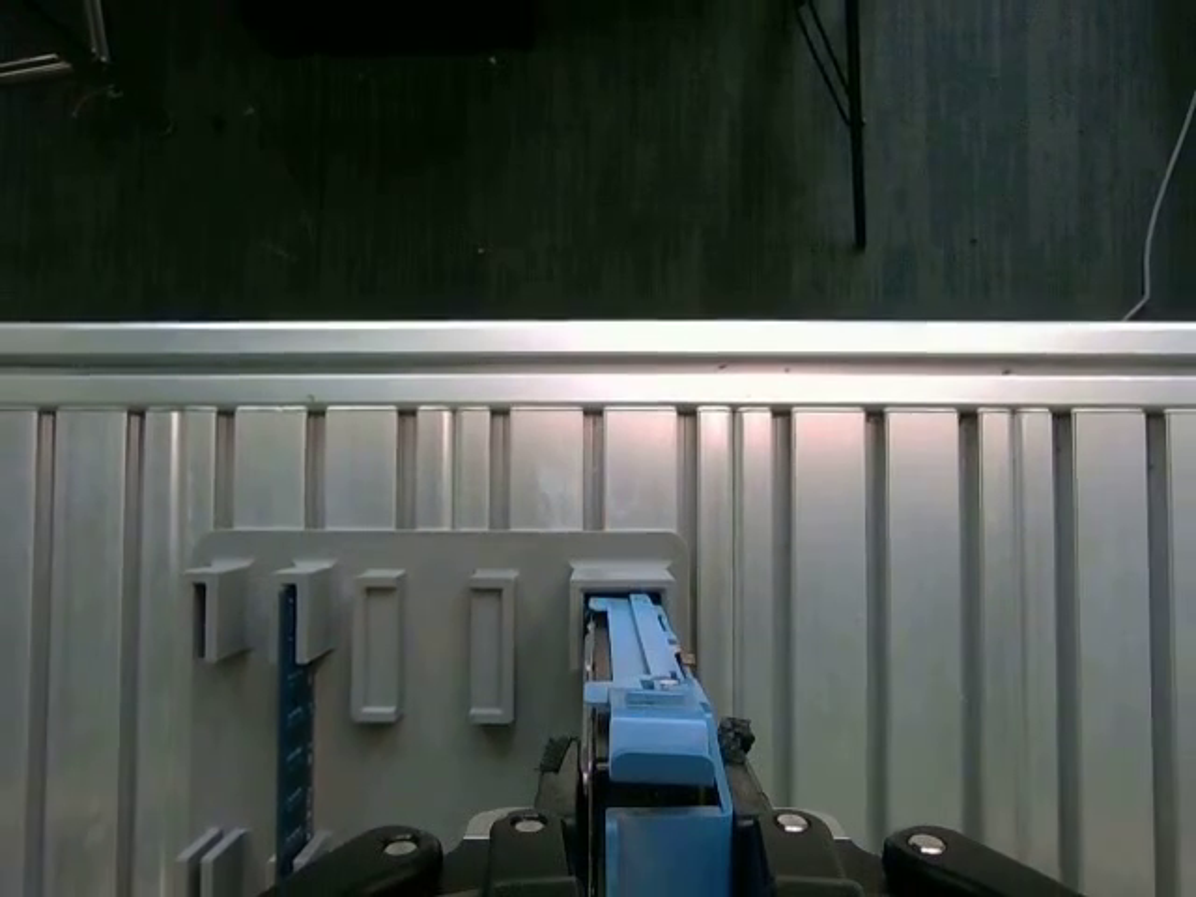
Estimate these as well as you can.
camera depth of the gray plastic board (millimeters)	301
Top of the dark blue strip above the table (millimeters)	30
